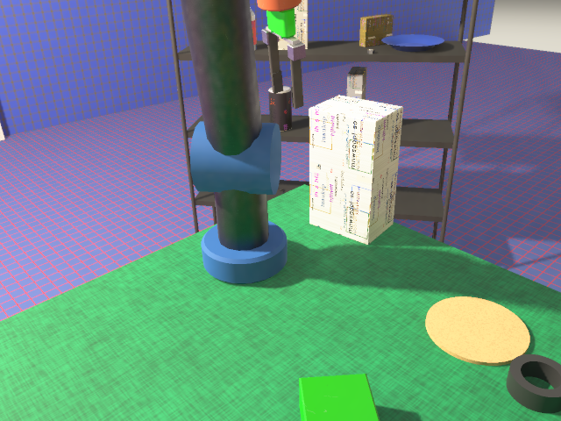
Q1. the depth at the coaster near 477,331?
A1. 529 mm

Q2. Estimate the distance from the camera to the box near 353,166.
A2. 644 mm

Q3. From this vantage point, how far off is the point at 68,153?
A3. 2735 mm

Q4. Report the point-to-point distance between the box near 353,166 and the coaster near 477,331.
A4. 235 mm

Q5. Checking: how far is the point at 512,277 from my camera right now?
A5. 612 mm

